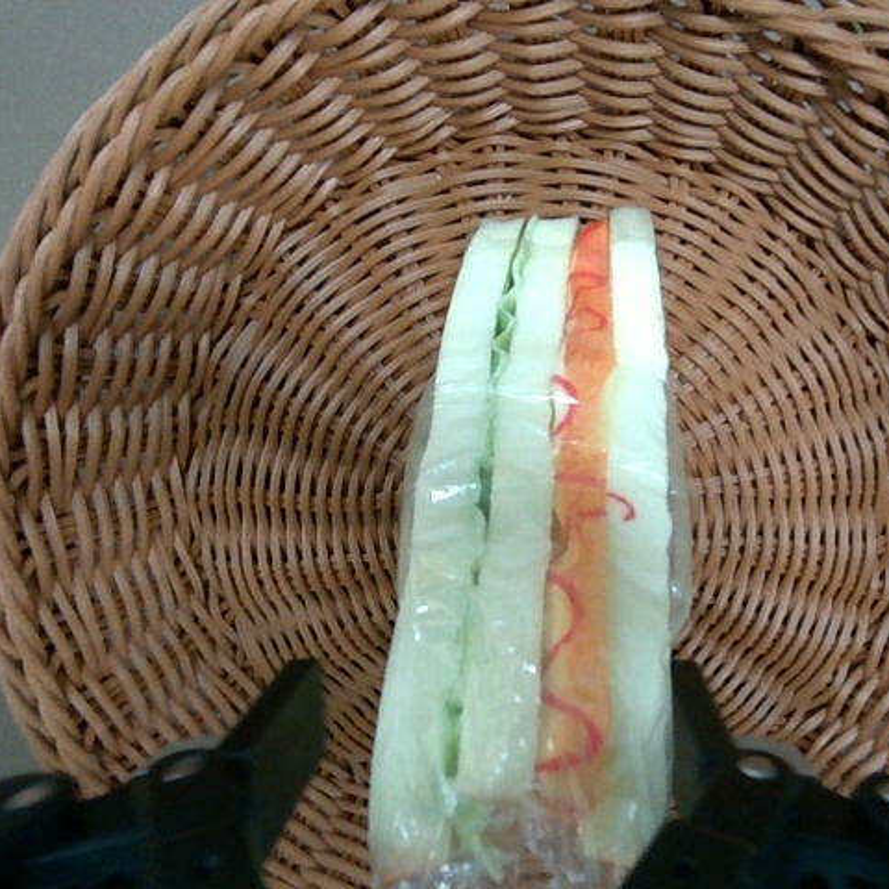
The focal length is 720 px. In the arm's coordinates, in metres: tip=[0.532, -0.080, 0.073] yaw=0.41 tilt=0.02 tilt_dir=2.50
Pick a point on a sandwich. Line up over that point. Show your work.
Sandwich: pixel (541, 591)
Spot straight below the gripper: (498, 684)
Error right in the image: about 0.010 m
Error up in the image: about 0.034 m
Image right, in the arm's axes = (cos(yaw), sin(yaw)) = (cos(0.41), sin(0.41)) = (0.917, 0.399)
Image up, in the arm's axes = (-sin(yaw), cos(yaw)) = (-0.399, 0.917)
Move = error right * image right + error up * image up = 0.010 * (0.917, 0.399) + 0.034 * (-0.399, 0.917) = (-0.004, 0.035) m
Target = tip + move = (0.532, -0.080) + (-0.004, 0.035) = (0.528, -0.045) m
Length of the move = sqrt((-0.004)^2 + 0.035^2) = 0.035 m
Lined up to begin with (within 0.02 m)? 0.035 >= 0.02, so no
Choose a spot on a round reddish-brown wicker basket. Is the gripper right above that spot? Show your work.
Round reddish-brown wicker basket: pixel (175, 425)
Spot straight below the gripper: (498, 684)
Error right in the image: about -0.101 m
Error up in the image: about 0.054 m
Image right, in the arm's axes = (cos(yaw), sin(yaw)) = (cos(0.41), sin(0.41)) = (0.917, 0.399)
Image up, in the arm's axes = (-sin(yaw), cos(yaw)) = (-0.399, 0.917)
Move = error right * image right + error up * image up = -0.101 * (0.917, 0.399) + 0.054 * (-0.399, 0.917) = (-0.114, 0.009) m
Target = tip + move = (0.532, -0.080) + (-0.114, 0.009) = (0.418, -0.071) m
Length of the move = sqrt((-0.114)^2 + 0.009^2) = 0.114 m
Lined up (within 0.02 m)? 0.114 >= 0.02, so no
